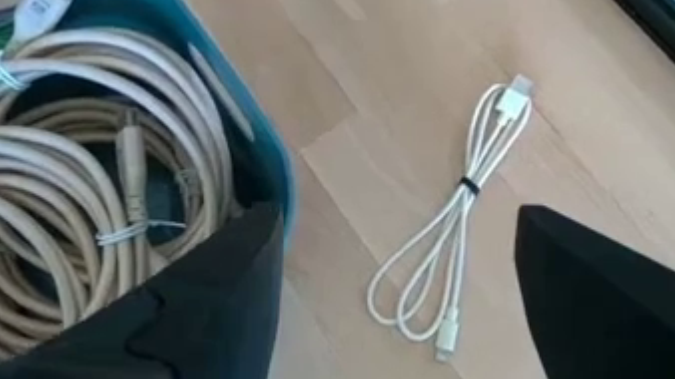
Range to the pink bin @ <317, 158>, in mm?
I can't answer that: there isn't a pink bin in the photo.
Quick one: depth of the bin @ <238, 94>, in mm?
About 296 millimetres
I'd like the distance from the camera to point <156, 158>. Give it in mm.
About 364 millimetres
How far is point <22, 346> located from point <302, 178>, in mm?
About 173 millimetres
